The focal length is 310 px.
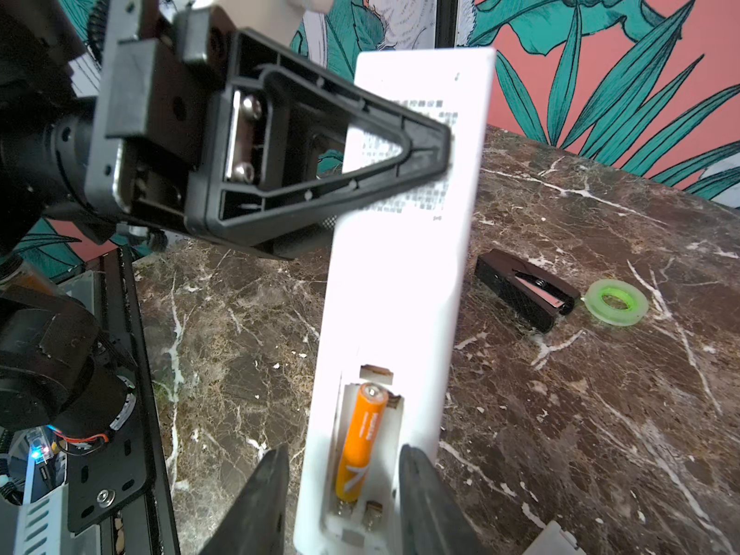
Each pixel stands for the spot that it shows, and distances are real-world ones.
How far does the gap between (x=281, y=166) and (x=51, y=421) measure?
0.299m

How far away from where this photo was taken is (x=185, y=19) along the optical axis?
9.7 centimetres

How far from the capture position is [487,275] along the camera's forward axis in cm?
38.4

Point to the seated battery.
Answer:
[360, 442]

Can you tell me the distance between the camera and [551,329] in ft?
1.100

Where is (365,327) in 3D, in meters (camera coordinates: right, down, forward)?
(-0.002, 0.017, 0.112)

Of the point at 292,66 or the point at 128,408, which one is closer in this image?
the point at 292,66

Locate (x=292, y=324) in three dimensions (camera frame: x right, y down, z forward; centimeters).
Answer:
(-9.7, 5.6, 37.5)

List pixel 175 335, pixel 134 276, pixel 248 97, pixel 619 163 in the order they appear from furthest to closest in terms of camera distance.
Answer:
pixel 619 163 > pixel 134 276 > pixel 175 335 > pixel 248 97

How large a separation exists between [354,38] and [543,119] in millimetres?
375

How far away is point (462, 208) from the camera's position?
10.9 centimetres

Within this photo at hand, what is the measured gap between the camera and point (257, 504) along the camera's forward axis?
0.213 feet

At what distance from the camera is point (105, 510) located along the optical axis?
24.5 cm

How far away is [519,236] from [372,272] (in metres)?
0.391

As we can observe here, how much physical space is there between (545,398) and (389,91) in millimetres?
292

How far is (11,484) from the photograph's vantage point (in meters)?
0.267

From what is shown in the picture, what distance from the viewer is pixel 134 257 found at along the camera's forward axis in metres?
0.519

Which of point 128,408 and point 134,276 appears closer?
point 128,408
